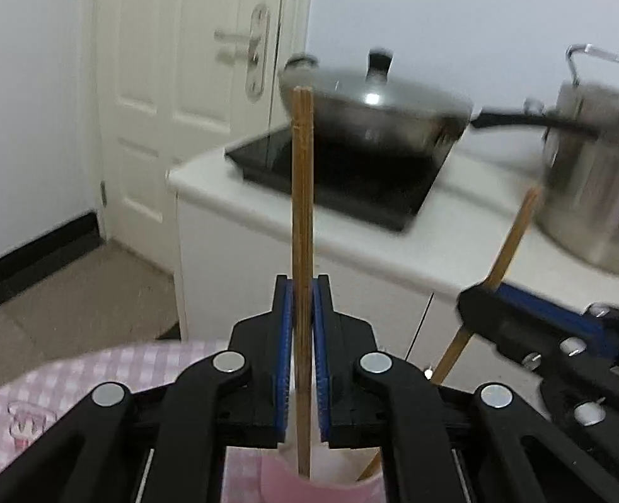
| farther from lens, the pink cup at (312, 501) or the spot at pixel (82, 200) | The spot at pixel (82, 200) |
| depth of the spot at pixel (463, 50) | 68.8 centimetres |
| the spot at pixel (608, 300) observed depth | 39.7 centimetres |
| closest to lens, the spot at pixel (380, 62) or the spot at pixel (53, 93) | The spot at pixel (380, 62) |
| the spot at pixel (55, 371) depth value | 31.3 centimetres |
